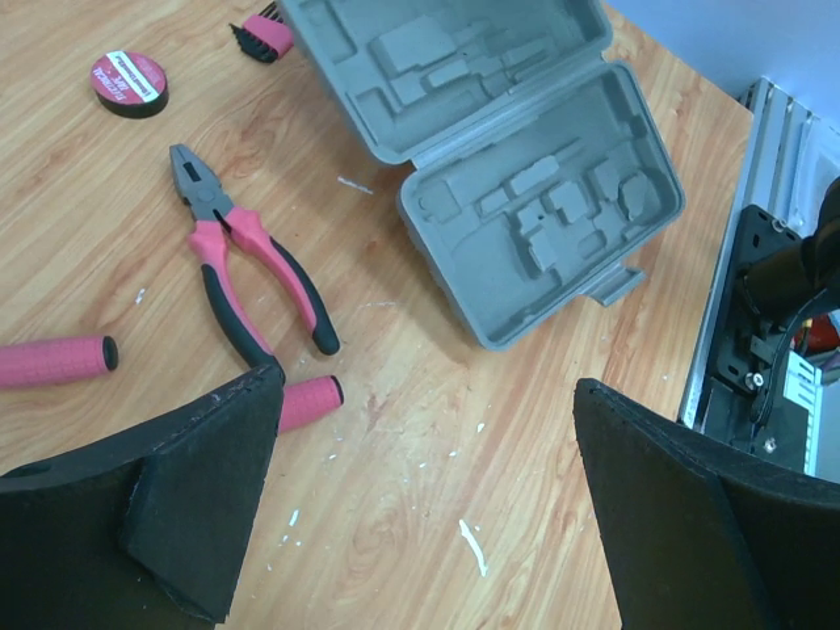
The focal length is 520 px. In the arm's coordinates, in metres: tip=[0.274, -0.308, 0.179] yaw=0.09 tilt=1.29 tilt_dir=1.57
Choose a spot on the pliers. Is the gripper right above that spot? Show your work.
Pliers: pixel (217, 217)
Spot straight below the gripper: (342, 458)
Error right in the image ≈ -0.091 m
Error up in the image ≈ 0.132 m
Image right, in the arm's axes = (cos(yaw), sin(yaw)) = (cos(0.09), sin(0.09)) = (0.996, 0.090)
Image up, in the arm's axes = (-sin(yaw), cos(yaw)) = (-0.090, 0.996)
Move = error right · image right + error up · image up = -0.091 · (0.996, 0.090) + 0.132 · (-0.090, 0.996) = (-0.103, 0.123) m
Target = tip + move = (0.274, -0.308) + (-0.103, 0.123) = (0.171, -0.185) m
Distance to move = √((-0.103)² + 0.123²) = 0.160 m
Lined up (within 0.02 m)? 0.160 ≥ 0.02, so no
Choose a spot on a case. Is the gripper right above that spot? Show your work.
Case: pixel (544, 180)
Spot straight below the gripper: (342, 458)
Error right in the image ≈ 0.111 m
Error up in the image ≈ 0.183 m
Image right, in the arm's axes = (cos(yaw), sin(yaw)) = (cos(0.09), sin(0.09)) = (0.996, 0.090)
Image up, in the arm's axes = (-sin(yaw), cos(yaw)) = (-0.090, 0.996)
Move = error right · image right + error up · image up = 0.111 · (0.996, 0.090) + 0.183 · (-0.090, 0.996) = (0.094, 0.192) m
Target = tip + move = (0.274, -0.308) + (0.094, 0.192) = (0.368, -0.116) m
Distance to move = √(0.094² + 0.192²) = 0.214 m
Lined up (within 0.02 m)? 0.214 ≥ 0.02, so no
